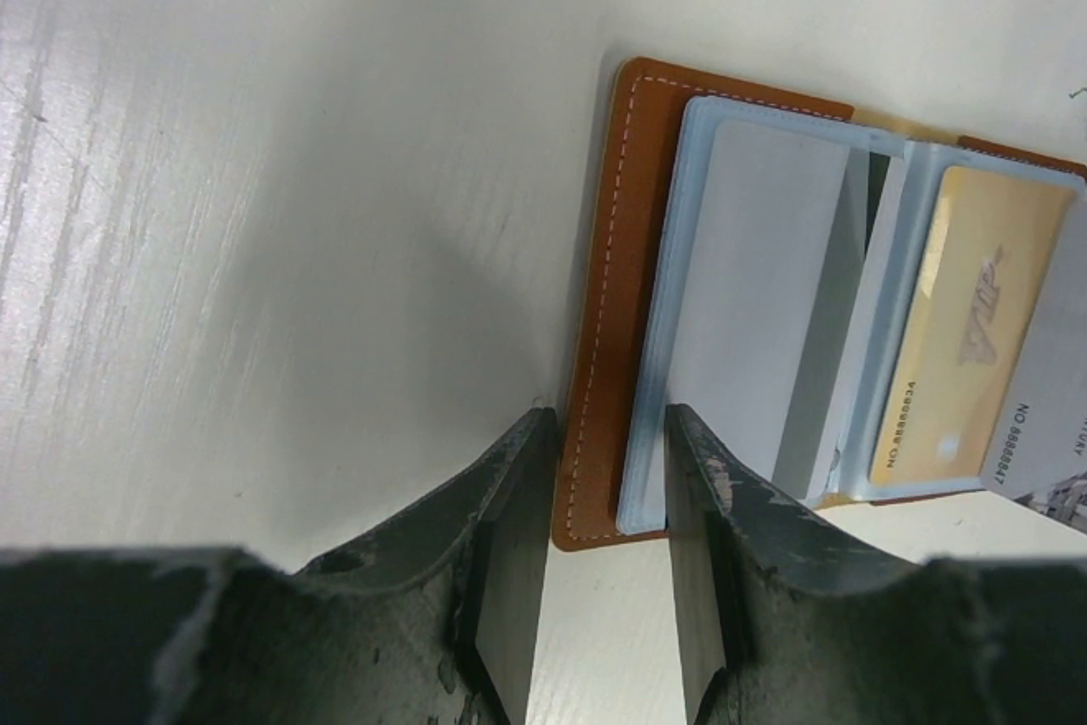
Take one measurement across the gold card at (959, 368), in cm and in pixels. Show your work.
Physical span ≈ 8.4 cm
Endpoints: (930, 479), (1011, 177)
Span in pixels = sqrt((1011 - 930)^2 + (479 - 177)^2) = 313 px
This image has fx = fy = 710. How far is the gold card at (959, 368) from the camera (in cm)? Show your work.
Depth = focal length * physical span / span in pixels = 710 * 8.4 / 313 = 19.1 cm
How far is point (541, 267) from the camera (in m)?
0.135
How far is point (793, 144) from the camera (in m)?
0.145
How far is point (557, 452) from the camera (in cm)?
14.3
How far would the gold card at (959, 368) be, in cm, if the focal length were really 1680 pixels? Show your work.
Depth = focal length * physical span / span in pixels = 1680 * 8.4 / 313 = 45.1 cm
